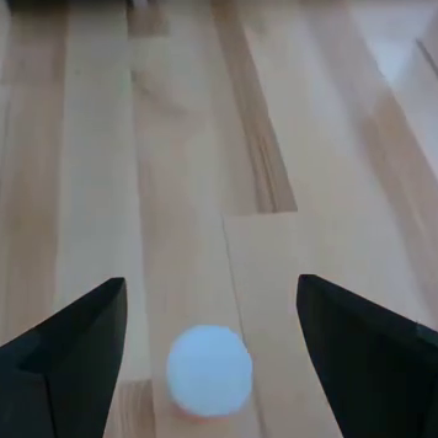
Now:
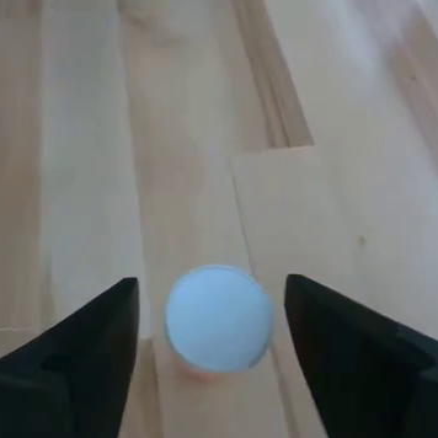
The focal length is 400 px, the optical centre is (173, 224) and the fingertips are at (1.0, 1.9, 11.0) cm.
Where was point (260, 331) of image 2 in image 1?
[243, 386]
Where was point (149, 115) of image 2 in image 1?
[154, 178]
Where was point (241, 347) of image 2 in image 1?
[231, 393]
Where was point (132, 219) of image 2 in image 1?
[137, 276]
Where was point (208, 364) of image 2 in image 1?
[201, 408]
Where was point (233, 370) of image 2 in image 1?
[222, 414]
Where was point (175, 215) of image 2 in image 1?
[175, 274]
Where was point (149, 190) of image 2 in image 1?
[152, 248]
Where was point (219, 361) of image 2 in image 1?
[211, 404]
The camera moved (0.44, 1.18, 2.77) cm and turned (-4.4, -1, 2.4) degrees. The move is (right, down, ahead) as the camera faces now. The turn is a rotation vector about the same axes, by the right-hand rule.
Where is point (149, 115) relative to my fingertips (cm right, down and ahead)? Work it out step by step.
In image 1: (154, 178)
Lens distortion: small
Without the rotation = (154, 178) rotated by (4.4, 1, -2.4) degrees = (158, 147)
Shift in y = 147 - 115 = 32 px
Pixels from centre = 147 - 224 = -77 px
Depth = (focal length * move down - pixels from centre * move ahead) / shift = (400 * 1.18 - (-77) * 2.77) / 32 = (472 - (-213.29)) / 32 = 685.29 / 32 = 21.4 cm
Right of the camera = (x - centre x) * depth / focal length = (149 - 173) * 21.4 / 400 = -1.3 cm
Down from the camera = (y - centre y) * depth / focal length = (115 - 224) * 21.4 / 400 = -5.8 cm
Offset = (right, down, depth) - fingertips = (-1.3, -5.8, 21.4) - (1.0, 1.9, 11.0) = (-2.3, -7.7, 10.4) cm
If I closed now, would that point be between the fingertips? no
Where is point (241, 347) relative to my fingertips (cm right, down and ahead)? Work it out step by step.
In image 1: (231, 393)
Lens distortion: small
Without the rotation = (231, 393) rotated by (4.4, 1, -2.4) degrees = (243, 356)
Shift in y = 356 - 347 = 9 px, too small to triangulate
Depth by eye ≈ 9.9 cm
Right of the camera = (x - centre x) * depth / focal length = (241 - 173) * 9.9 / 400 = 1.7 cm
Down from the camera = (y - centre y) * depth / focal length = (347 - 224) * 9.9 / 400 = 3.0 cm
Offset = (right, down, depth) - fingertips = (1.7, 3.0, 9.9) - (1.0, 1.9, 11.0) = (0.7, 1.1, -1.1) cm
If I closed now, would that point be between the fingertips? yes
